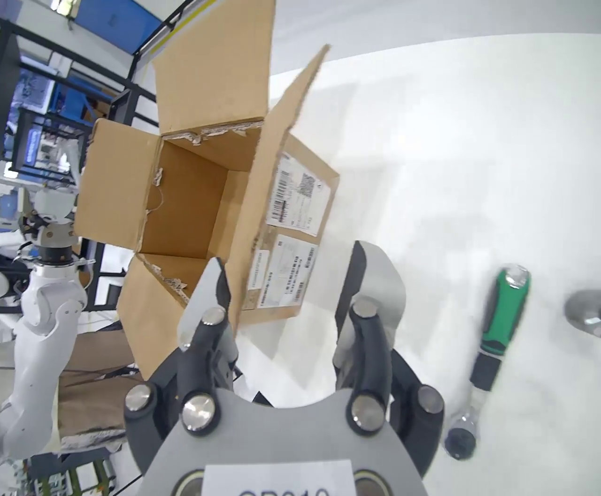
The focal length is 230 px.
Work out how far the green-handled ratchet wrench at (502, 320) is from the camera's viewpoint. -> 196 millimeters.
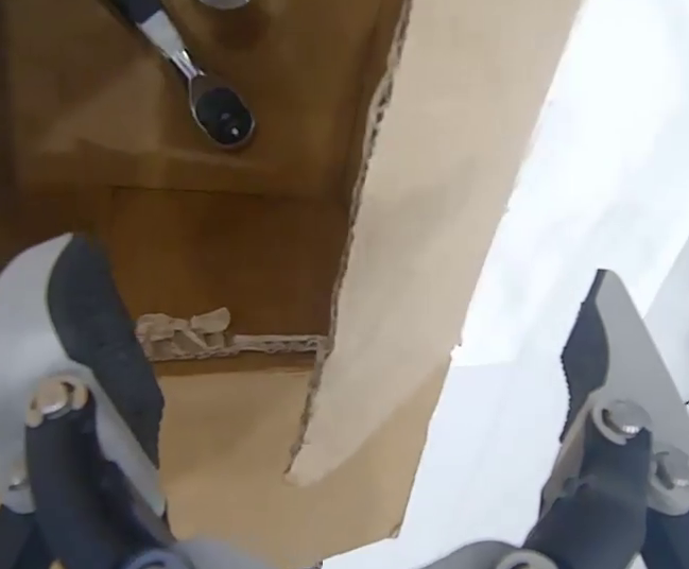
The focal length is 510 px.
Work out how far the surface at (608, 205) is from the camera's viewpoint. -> 470 millimeters.
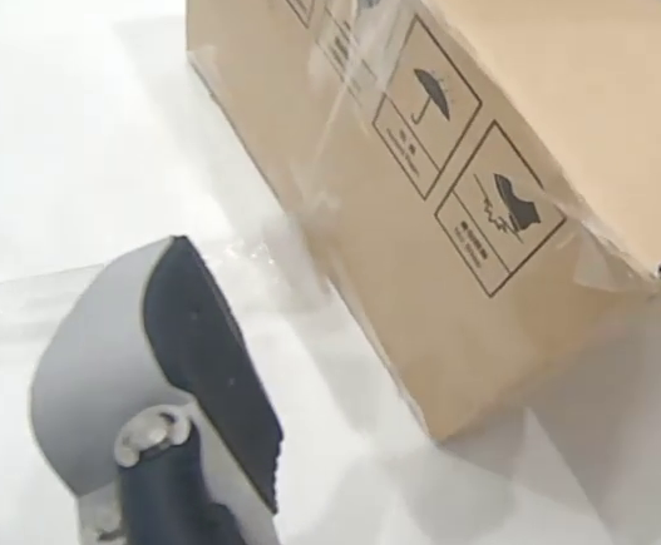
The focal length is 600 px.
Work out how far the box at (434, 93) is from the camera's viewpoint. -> 167 millimeters.
